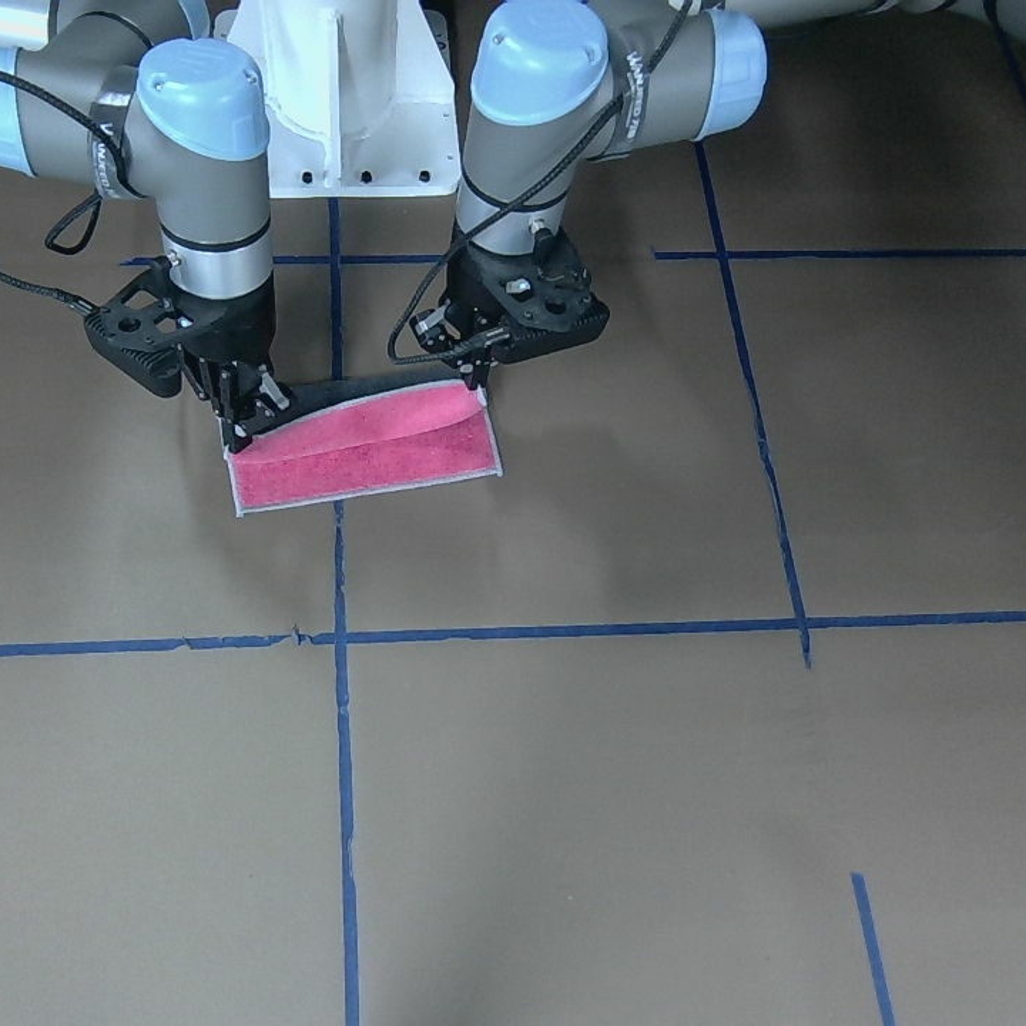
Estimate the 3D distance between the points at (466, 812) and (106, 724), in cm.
29.9
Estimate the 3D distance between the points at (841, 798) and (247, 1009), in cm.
49.1
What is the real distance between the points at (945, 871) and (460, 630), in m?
0.426
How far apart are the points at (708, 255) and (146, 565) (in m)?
0.645
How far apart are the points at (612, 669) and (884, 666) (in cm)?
23.5
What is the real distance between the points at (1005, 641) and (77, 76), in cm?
85.3
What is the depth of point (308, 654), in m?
0.824
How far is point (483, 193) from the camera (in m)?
0.653
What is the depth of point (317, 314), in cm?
96.6
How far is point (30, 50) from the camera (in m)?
0.625
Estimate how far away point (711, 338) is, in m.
0.972
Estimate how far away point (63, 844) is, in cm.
75.7
